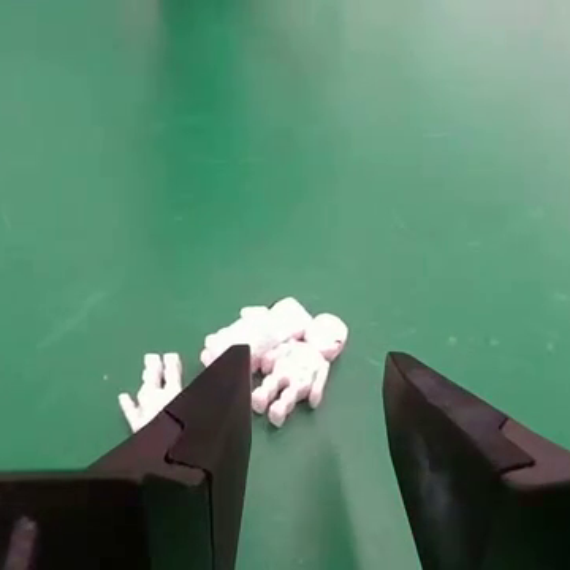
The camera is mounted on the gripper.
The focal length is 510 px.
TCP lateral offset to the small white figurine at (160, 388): 4 cm left
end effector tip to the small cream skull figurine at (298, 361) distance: 4 cm
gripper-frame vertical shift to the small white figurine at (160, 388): 2 cm down
